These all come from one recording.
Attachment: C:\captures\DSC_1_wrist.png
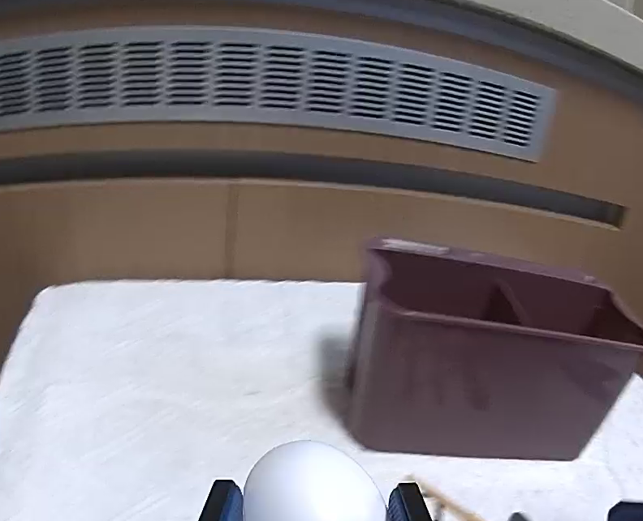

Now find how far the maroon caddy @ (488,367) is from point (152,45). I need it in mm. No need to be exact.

339 millimeters

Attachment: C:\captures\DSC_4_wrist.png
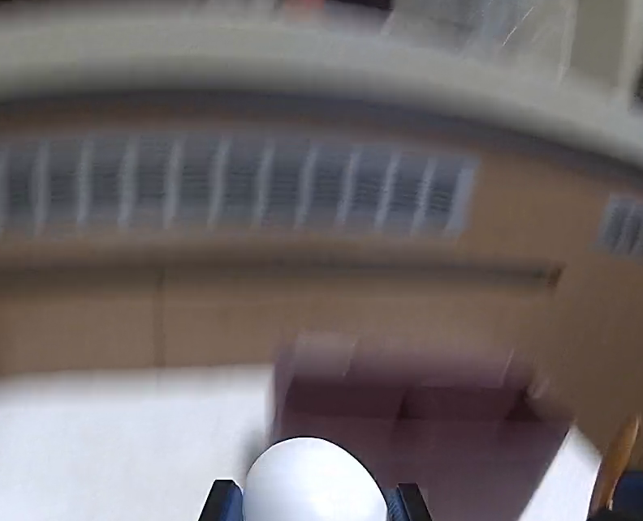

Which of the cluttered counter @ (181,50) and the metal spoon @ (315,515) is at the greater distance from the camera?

the cluttered counter

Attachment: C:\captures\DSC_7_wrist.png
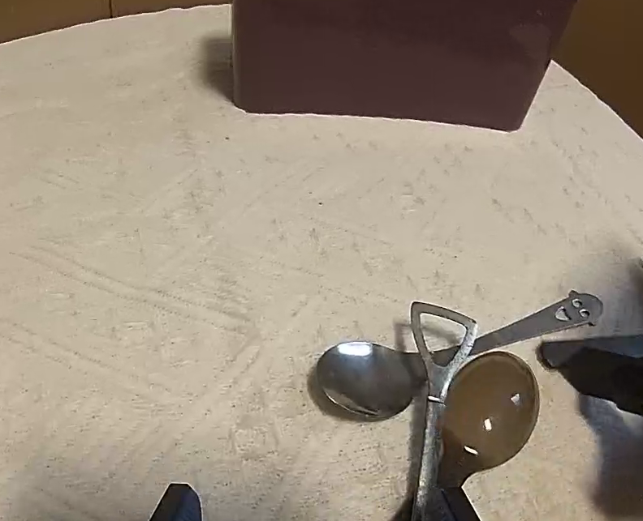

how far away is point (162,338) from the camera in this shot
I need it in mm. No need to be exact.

157 millimeters

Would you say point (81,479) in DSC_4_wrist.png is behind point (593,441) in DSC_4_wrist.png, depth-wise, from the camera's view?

no

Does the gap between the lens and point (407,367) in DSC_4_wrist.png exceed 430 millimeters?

no

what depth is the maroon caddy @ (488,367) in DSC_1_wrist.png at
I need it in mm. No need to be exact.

262 millimeters

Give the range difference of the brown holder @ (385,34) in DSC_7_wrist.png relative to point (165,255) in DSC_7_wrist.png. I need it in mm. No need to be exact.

54 millimeters

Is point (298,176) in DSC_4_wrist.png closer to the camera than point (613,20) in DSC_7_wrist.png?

yes

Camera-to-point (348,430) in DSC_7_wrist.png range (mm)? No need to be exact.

143 millimeters

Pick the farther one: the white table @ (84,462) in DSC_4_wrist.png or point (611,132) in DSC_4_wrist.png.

point (611,132) in DSC_4_wrist.png

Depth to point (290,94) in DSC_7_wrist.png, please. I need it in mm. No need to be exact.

257 millimeters

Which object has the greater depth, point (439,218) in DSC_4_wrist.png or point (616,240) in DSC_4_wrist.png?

point (616,240) in DSC_4_wrist.png

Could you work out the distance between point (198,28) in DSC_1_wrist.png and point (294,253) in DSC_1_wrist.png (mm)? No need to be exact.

226 millimeters

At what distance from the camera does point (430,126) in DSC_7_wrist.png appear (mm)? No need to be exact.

278 millimeters

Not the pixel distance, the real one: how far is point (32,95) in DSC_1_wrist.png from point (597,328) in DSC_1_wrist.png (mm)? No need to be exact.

478 millimeters

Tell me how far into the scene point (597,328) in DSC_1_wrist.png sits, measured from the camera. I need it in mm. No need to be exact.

325 millimeters

